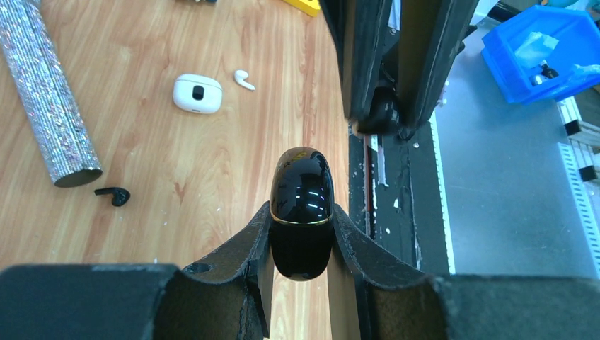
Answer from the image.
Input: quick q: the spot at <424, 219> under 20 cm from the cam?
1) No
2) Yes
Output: 1
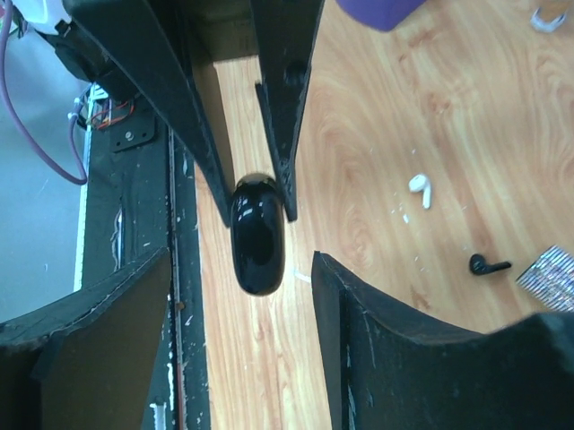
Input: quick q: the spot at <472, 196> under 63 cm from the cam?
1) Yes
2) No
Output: 1
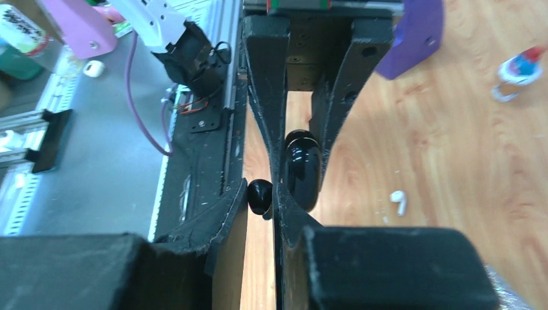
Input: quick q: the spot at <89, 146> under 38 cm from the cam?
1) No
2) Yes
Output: 1
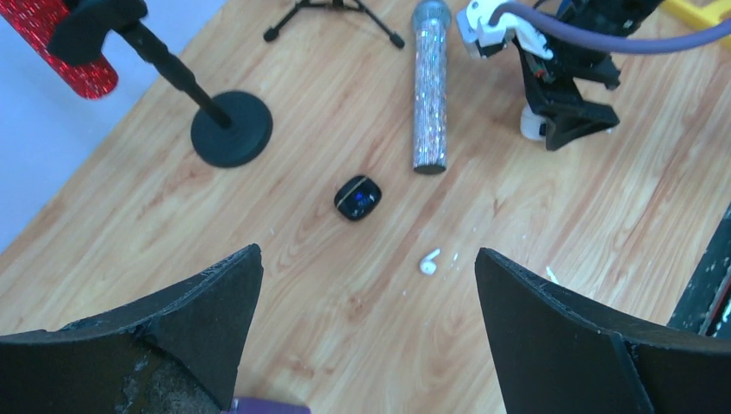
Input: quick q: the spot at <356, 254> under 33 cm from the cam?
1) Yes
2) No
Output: 2
